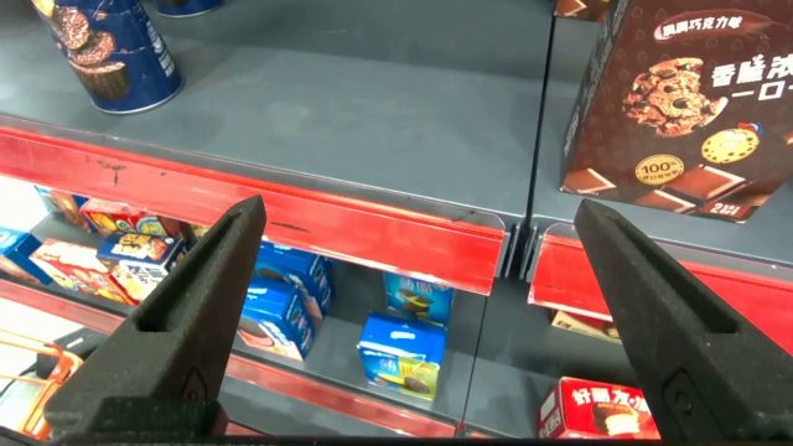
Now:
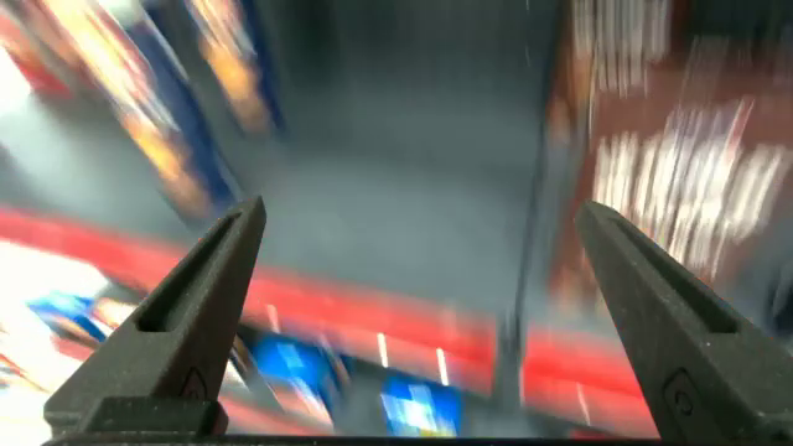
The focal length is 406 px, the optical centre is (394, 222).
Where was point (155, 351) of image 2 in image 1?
on the gripper
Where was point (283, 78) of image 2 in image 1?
out of view
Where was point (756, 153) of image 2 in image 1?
out of view
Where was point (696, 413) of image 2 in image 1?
on the gripper
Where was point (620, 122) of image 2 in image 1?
out of view
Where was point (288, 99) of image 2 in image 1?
out of view
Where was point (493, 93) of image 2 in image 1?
out of view
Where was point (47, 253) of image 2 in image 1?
out of view
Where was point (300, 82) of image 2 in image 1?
out of view
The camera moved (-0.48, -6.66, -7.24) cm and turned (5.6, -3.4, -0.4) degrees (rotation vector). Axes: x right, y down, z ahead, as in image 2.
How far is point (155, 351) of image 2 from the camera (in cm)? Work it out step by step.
Same point in image 1: it moves with the camera, so can't triangulate
Depth by eye: about 7.0 cm
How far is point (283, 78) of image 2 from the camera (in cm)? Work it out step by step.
Same point in image 1: out of view, so can't triangulate
Depth by eye: about 55.5 cm
